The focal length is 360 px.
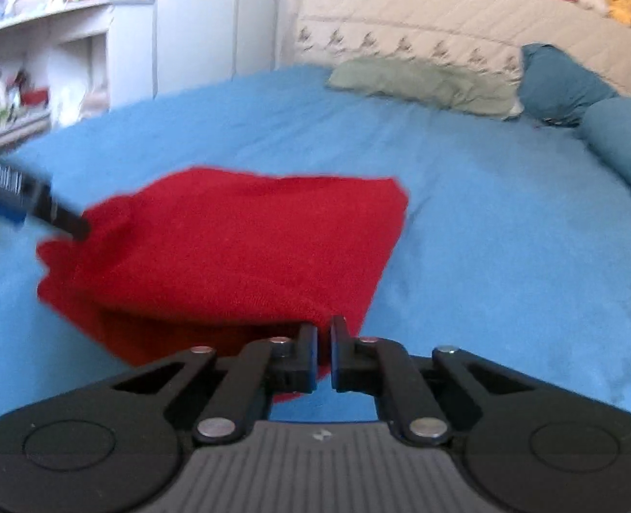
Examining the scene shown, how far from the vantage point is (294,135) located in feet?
1.795

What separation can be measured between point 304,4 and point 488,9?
78.2 centimetres

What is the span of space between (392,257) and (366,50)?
4.339 feet

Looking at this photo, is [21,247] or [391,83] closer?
[21,247]

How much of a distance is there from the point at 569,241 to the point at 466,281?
178 mm

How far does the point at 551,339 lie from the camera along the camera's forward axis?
19.2 centimetres

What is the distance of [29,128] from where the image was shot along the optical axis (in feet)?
2.642

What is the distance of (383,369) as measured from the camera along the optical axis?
81 millimetres

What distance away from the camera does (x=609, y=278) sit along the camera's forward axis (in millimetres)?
258

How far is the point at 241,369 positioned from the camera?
81 mm

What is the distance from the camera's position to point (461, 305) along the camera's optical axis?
0.220 m

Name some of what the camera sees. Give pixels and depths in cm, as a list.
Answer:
- teal pillow (557,84): 94.4 cm

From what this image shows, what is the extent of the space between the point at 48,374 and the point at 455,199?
39.4 centimetres

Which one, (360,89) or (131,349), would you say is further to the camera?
(360,89)

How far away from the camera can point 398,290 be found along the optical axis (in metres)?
0.231

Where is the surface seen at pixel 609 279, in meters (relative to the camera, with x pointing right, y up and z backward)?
(0.276, -0.025, -0.255)

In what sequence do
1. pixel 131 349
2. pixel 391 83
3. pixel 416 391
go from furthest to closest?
pixel 391 83 > pixel 131 349 > pixel 416 391

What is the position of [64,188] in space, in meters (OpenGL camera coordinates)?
(-0.280, 0.072, -0.324)
